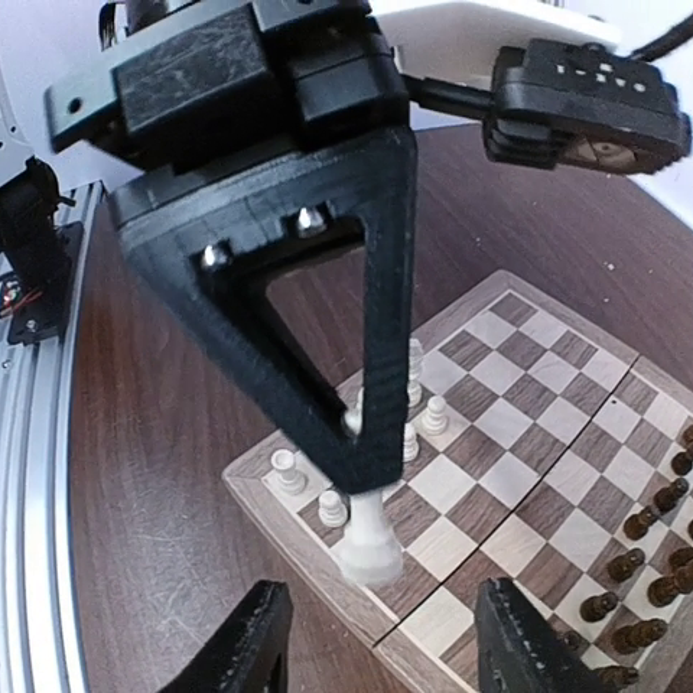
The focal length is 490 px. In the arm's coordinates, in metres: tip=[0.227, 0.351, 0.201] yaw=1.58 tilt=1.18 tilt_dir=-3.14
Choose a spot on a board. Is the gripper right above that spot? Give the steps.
Board: at (556, 446)
Spot straight below the gripper: (385, 674)
Offset right in the picture ≈ 0.114 m
Offset up in the picture ≈ 0.133 m
Picture right, in the arm's axes = (cos(yaw), sin(yaw)) = (cos(1.58), sin(1.58)) = (-0.009, 1.000)
Picture up, in the arm's axes = (-sin(yaw), cos(yaw)) = (-1.000, -0.009)
Move = offset right × picture right + offset up × picture up = 0.114 × (-0.009, 1.000) + 0.133 × (-1.000, -0.009) = (-0.134, 0.113) m
Target = tip + move = (0.227, 0.351) + (-0.134, 0.113) = (0.093, 0.464) m
Length of the move = √((-0.134)² + 0.113²) = 0.175 m
Lined up (within 0.02 m)? 0.175 ≥ 0.02, so no
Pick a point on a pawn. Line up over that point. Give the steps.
Pawn: at (622, 566)
Spot straight below the gripper: (385, 674)
Offset right in the picture ≈ 0.134 m
Offset up in the picture ≈ 0.044 m
Picture right, in the arm's axes = (cos(yaw), sin(yaw)) = (cos(1.58), sin(1.58)) = (-0.009, 1.000)
Picture up, in the arm's axes = (-sin(yaw), cos(yaw)) = (-1.000, -0.009)
Move = offset right × picture right + offset up × picture up = 0.134 × (-0.009, 1.000) + 0.044 × (-1.000, -0.009) = (-0.045, 0.134) m
Target = tip + move = (0.227, 0.351) + (-0.045, 0.134) = (0.182, 0.485) m
Length of the move = √((-0.045)² + 0.134²) = 0.141 m
Lined up to begin with (within 0.02 m)? 0.141 ≥ 0.02, so no
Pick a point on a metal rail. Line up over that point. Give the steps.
Metal rail: at (7, 602)
Spot straight below the gripper: (385, 674)
Offset right in the picture ≈ -0.259 m
Offset up in the picture ≈ 0.014 m
Picture right, in the arm's axes = (cos(yaw), sin(yaw)) = (cos(1.58), sin(1.58)) = (-0.009, 1.000)
Picture up, in the arm's axes = (-sin(yaw), cos(yaw)) = (-1.000, -0.009)
Move = offset right × picture right + offset up × picture up = -0.259 × (-0.009, 1.000) + 0.014 × (-1.000, -0.009) = (-0.012, -0.259) m
Target = tip + move = (0.227, 0.351) + (-0.012, -0.259) = (0.215, 0.092) m
Length of the move = √((-0.012)² + (-0.259)²) = 0.259 m
Lined up to begin with (within 0.02 m)? 0.259 ≥ 0.02, so no
